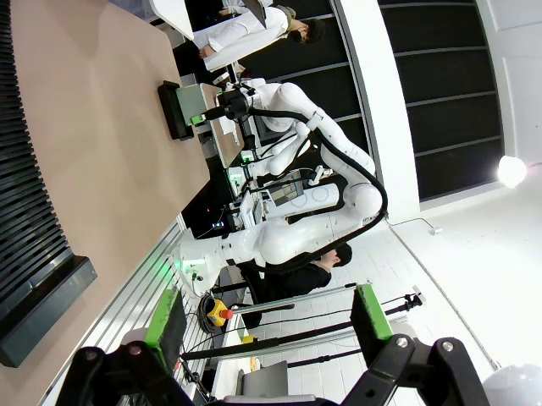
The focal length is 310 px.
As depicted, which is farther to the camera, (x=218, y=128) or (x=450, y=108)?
(x=450, y=108)

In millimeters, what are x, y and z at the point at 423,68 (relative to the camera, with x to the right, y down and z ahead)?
(2454, -2248, 4168)

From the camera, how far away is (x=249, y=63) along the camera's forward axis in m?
4.369

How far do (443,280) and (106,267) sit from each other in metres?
3.722

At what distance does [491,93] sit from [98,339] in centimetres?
613.9

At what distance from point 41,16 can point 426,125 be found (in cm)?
522.9

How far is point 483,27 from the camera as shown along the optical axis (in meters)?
3.793

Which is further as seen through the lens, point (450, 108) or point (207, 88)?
point (450, 108)

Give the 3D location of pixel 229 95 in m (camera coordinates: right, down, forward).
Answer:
(-0.127, -0.353, 0.914)

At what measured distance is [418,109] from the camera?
442.2 centimetres

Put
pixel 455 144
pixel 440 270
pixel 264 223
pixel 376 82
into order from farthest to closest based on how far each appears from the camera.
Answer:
1. pixel 455 144
2. pixel 376 82
3. pixel 440 270
4. pixel 264 223

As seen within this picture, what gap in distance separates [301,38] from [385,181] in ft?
10.017

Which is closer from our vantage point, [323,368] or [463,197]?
[323,368]

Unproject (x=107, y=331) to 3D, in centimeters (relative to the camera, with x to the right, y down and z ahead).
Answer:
(-35.4, 27.0, 56.2)

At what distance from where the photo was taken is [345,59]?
4311 millimetres

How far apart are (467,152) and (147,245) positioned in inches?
222.21

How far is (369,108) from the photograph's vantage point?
14.133 ft

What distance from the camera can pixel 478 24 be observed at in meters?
3.780

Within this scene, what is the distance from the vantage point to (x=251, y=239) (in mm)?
1046

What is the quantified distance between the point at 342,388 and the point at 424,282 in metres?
1.667

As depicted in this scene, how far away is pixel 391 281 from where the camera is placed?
11.787 ft

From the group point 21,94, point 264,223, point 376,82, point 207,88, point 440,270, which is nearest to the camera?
point 21,94

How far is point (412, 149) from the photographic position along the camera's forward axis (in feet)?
14.741
